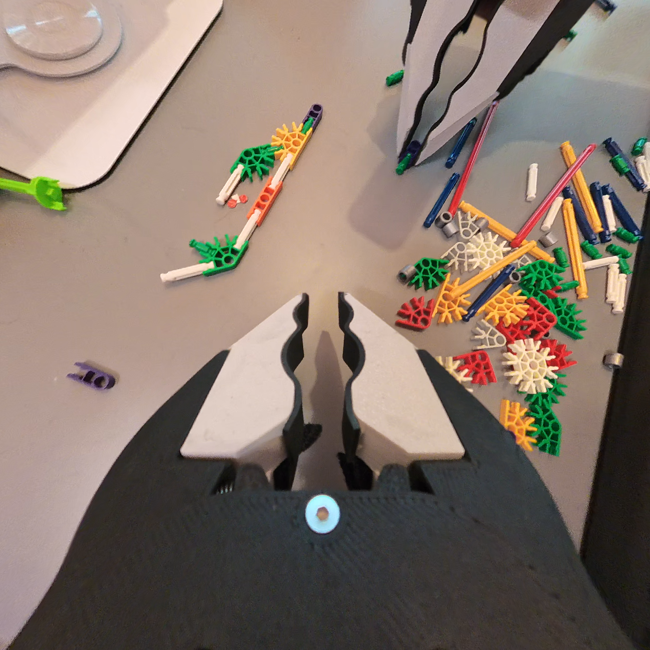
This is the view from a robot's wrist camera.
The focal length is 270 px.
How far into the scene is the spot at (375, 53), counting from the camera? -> Approximately 24.2 centimeters.
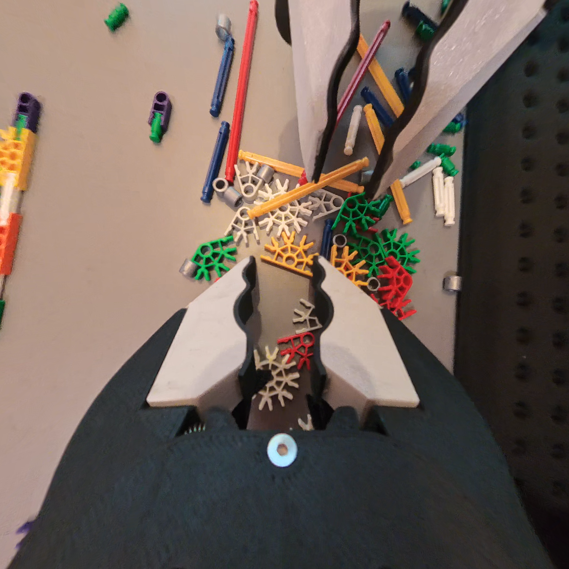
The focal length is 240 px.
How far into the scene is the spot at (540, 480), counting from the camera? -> Approximately 13.9 centimeters.
